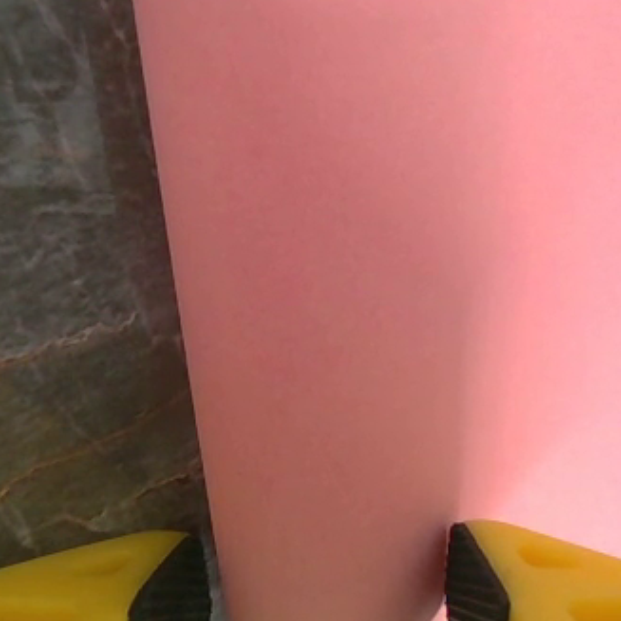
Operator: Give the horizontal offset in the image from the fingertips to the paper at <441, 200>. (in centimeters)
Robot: 1.4 cm right
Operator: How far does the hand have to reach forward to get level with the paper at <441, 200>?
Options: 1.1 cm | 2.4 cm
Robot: 1.1 cm
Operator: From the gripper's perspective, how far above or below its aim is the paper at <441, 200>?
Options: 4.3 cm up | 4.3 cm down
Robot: 4.3 cm up
